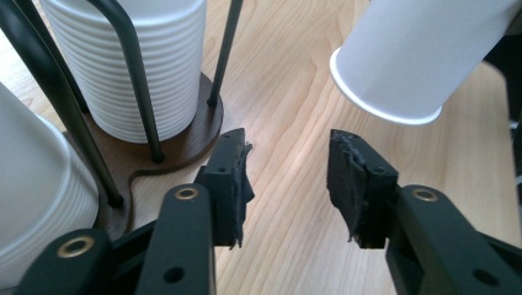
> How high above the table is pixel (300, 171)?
0.0 centimeters
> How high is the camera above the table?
18.7 centimeters
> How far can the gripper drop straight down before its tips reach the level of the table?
9.1 centimeters
